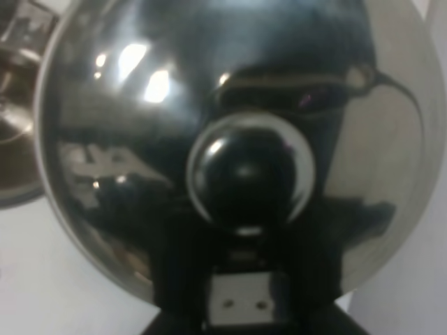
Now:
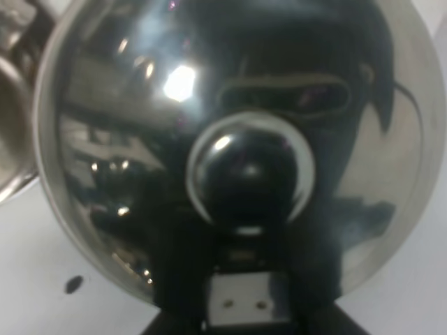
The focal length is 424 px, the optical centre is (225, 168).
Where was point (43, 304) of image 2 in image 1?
[102, 282]
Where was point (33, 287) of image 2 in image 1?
[91, 267]
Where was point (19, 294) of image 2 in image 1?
[80, 273]
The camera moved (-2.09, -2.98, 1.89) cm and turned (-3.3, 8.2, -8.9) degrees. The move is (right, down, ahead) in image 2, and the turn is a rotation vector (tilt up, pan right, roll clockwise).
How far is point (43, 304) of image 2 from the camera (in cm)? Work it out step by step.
Same point in image 1: (102, 282)
Lens distortion: small
With the camera's turn undone = (102, 282) rotated by (3.3, -8.2, 8.9) degrees = (20, 236)
Shift in y = 236 - 304 = -68 px
Pixels from centre = 236 - 168 = 68 px
Depth = (focal length * move down - pixels from centre * move ahead) / shift = (424 * (-2.98) - 68 * 1.89) / (-68) = (-1263.52 - 128.52) / (-68) = -1392.04 / (-68) = 20.5 cm
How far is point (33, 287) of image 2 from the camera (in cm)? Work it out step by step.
Same point in image 1: (91, 267)
Lens distortion: small
With the camera's turn undone = (91, 267) rotated by (3.3, -8.2, 8.9) degrees = (10, 219)
Shift in y = 219 - 287 = -68 px
Pixels from centre = 219 - 168 = 51 px
Depth = (focal length * move down - pixels from centre * move ahead) / shift = (424 * (-2.98) - 51 * 1.89) / (-68) = (-1263.52 - 96.39) / (-68) = -1359.91 / (-68) = 20.0 cm
